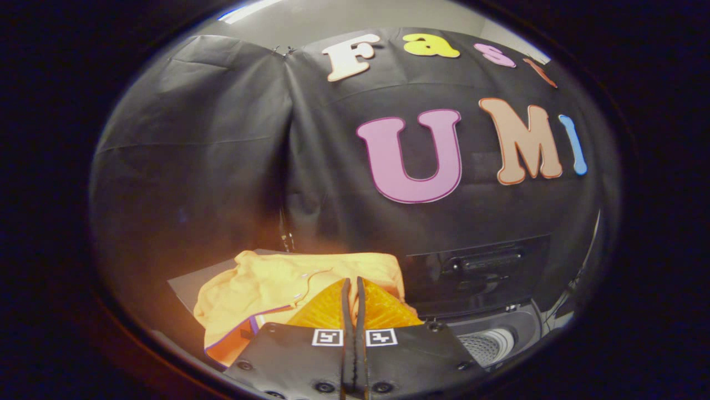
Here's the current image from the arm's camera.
- From the camera's viewpoint, is the surface at column 302, row 135 closer in than the surface at column 259, row 135? (Y/N)
- N
- Which object has the greater depth, the surface at column 304, row 214 or the surface at column 445, row 309?
- the surface at column 304, row 214
- distance camera the surface at column 421, row 229
- 537 millimetres
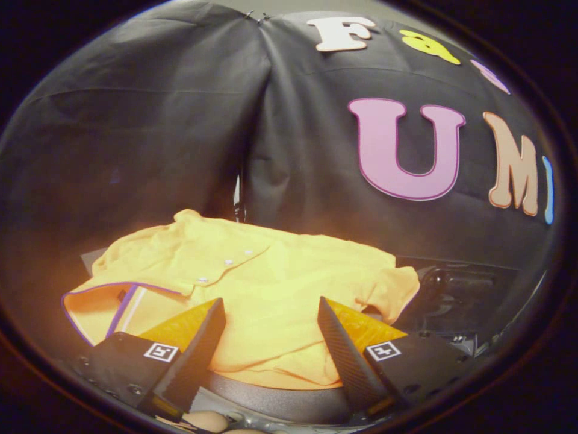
- From the camera's viewpoint, is the surface at column 427, row 173 closer in than the surface at column 252, row 119? (Y/N)
- Y
- distance camera the surface at column 350, row 126
- 463 millimetres
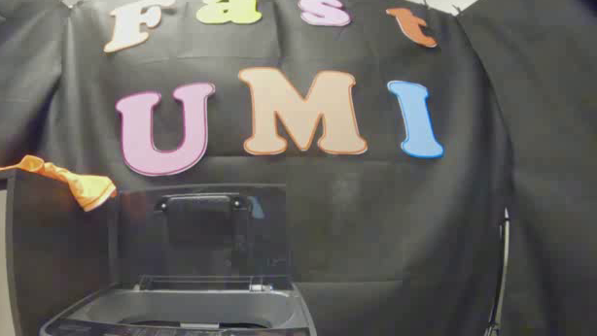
- From the camera's viewpoint, is the surface at column 161, row 165 closer in than the orange cloth at pixel column 89, row 191? (Y/N)
- N
- distance camera the surface at column 361, row 227
- 824 millimetres
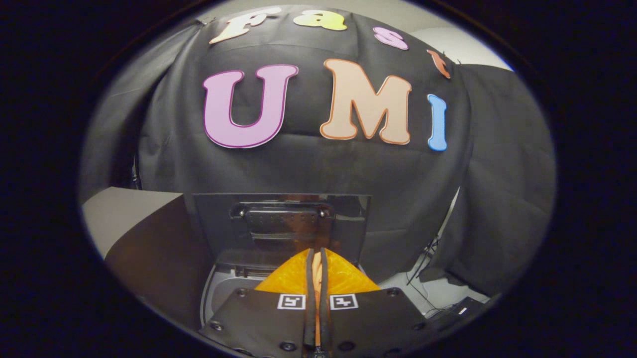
- From the camera's viewpoint, is the surface at column 366, row 228 closer in than the washing machine lid at pixel column 281, row 223? (Y/N)
- N
- distance camera the surface at column 249, row 159
- 444 millimetres
